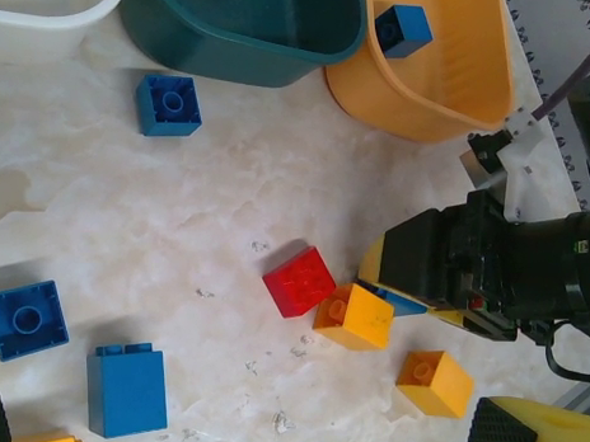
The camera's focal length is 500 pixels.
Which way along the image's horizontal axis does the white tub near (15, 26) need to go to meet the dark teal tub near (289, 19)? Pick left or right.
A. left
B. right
B. right
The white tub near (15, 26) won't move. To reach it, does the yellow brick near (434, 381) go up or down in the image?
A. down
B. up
B. up
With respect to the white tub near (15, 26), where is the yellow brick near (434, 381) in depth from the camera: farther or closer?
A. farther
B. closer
A. farther
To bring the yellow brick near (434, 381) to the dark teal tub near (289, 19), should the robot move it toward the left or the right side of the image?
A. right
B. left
B. left
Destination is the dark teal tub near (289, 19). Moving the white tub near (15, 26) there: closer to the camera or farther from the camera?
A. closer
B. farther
B. farther
